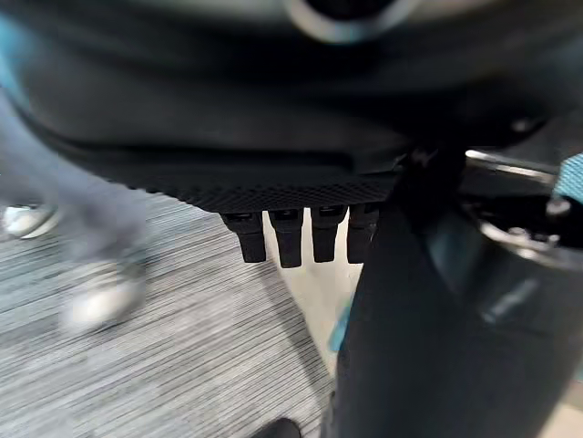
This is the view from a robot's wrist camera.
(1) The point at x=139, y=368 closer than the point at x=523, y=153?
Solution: no
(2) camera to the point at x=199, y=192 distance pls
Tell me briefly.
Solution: 7.6 cm, roughly.
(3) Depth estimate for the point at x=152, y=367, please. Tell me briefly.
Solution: It's about 53.0 cm away.
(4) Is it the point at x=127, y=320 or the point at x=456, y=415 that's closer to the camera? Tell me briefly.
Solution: Closer: the point at x=456, y=415
